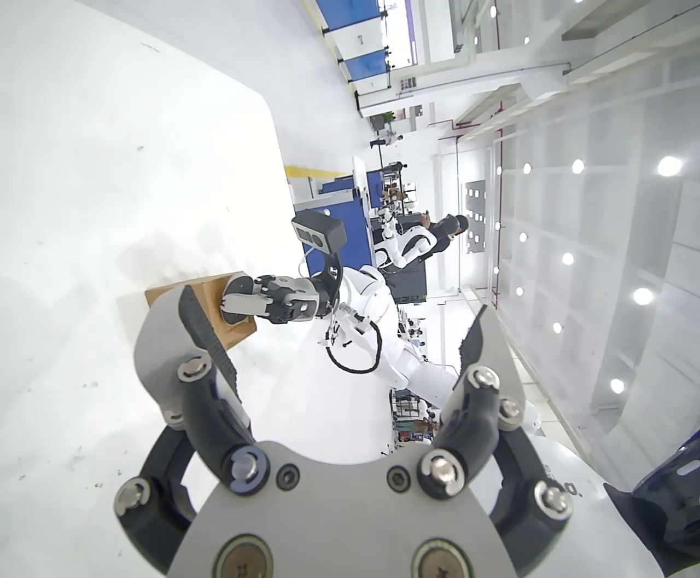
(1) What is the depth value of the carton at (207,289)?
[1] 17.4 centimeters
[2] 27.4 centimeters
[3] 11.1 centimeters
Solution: 2
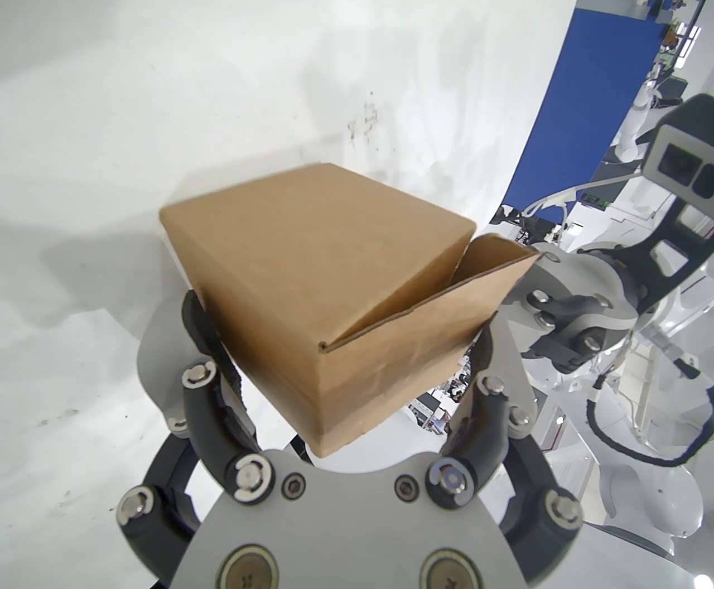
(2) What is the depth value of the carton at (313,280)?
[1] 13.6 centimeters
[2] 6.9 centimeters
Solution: 2
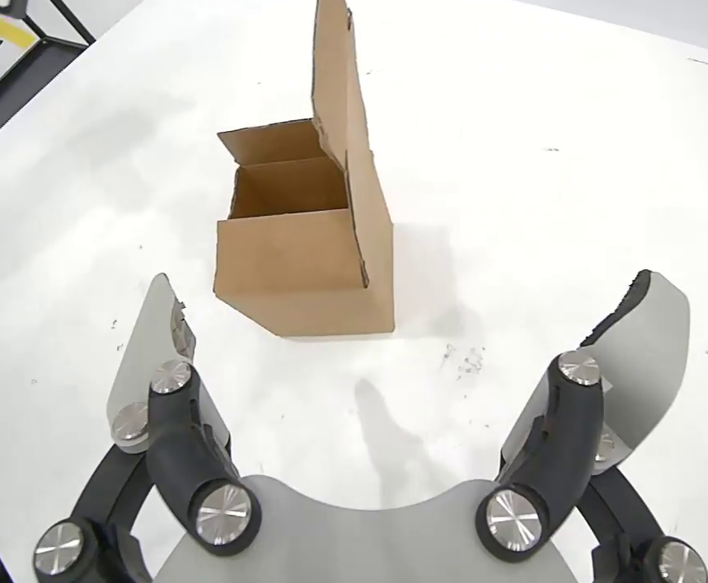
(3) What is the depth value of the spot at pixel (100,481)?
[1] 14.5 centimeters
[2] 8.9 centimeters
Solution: 2
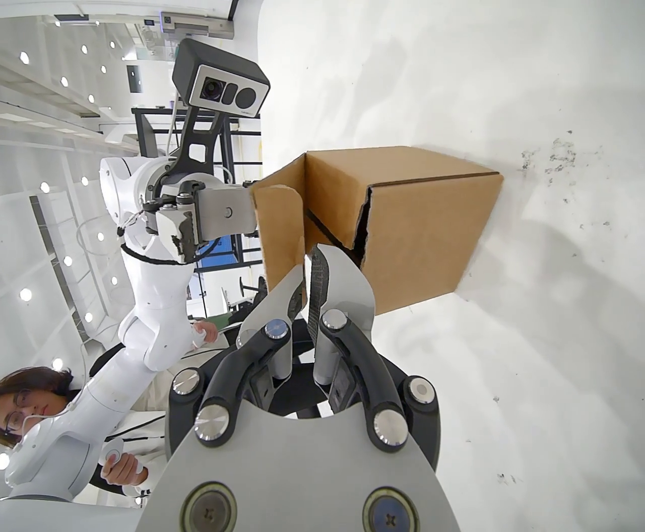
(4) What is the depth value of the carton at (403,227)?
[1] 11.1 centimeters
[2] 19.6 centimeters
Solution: 1
